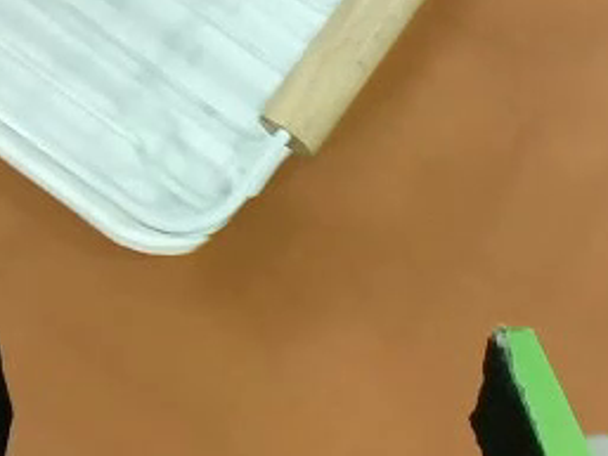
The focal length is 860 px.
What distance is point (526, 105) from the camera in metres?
0.339

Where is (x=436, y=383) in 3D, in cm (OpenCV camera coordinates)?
(5.2, 6.2, 33.1)

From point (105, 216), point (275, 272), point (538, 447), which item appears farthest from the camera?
point (275, 272)

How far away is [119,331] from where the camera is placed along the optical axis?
30.7 centimetres

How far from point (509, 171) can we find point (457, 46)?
0.054 meters

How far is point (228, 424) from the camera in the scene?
0.315 meters

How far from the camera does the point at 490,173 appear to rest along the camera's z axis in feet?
1.100

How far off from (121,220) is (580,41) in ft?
0.666

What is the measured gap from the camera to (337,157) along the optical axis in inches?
12.70

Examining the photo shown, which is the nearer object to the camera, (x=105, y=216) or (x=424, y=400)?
(x=105, y=216)

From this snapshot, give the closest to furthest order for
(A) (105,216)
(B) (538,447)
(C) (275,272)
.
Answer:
(B) (538,447)
(A) (105,216)
(C) (275,272)

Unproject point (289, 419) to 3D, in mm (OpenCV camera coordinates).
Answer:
(-5, 73, 319)

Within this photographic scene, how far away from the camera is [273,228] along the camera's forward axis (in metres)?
0.318

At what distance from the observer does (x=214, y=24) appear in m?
0.307

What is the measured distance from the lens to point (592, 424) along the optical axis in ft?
1.131

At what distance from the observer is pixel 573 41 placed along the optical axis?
0.344m

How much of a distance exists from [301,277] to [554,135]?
12.0cm

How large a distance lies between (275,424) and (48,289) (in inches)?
3.86

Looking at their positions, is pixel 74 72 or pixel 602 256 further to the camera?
pixel 602 256

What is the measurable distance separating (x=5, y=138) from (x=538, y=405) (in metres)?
0.222

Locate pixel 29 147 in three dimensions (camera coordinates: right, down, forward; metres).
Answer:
(-0.096, -0.027, 0.290)

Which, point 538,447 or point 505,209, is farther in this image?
point 505,209

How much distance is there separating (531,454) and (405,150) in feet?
0.711
